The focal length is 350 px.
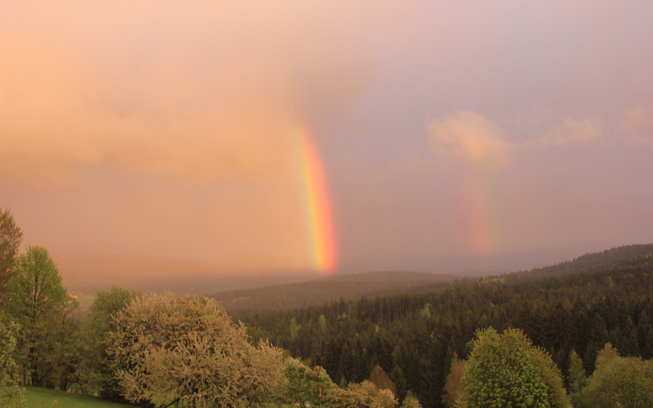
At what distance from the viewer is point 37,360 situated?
4156 centimetres

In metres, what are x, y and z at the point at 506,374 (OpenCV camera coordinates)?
(22.85, 21.66, 44.72)

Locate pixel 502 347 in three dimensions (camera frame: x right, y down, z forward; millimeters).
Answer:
(23330, 18968, 46594)

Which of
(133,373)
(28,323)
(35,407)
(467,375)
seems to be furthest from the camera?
(467,375)

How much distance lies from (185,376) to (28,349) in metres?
25.5

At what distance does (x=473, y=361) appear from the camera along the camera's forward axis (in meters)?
48.2

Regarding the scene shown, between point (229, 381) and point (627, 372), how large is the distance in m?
53.4

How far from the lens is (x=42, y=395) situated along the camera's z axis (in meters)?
34.7

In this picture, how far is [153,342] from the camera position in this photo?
34.1 m

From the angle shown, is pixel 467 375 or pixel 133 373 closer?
pixel 133 373

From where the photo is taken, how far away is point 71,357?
4262cm

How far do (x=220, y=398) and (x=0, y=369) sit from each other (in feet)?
49.0

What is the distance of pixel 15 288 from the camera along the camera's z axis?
137 feet

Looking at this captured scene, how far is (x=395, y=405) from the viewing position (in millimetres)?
61875

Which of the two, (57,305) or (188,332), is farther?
(57,305)

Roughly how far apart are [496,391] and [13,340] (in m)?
49.5

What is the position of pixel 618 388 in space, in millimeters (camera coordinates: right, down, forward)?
(40093, 25427, 48375)

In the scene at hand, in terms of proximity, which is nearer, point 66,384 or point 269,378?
point 269,378

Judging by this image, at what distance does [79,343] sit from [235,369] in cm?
2230

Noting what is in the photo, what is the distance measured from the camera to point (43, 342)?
4094cm

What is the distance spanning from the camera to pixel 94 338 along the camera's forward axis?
40.0m

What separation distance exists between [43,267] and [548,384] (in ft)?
225

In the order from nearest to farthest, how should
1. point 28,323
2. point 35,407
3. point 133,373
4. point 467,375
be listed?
point 35,407 < point 133,373 < point 28,323 < point 467,375
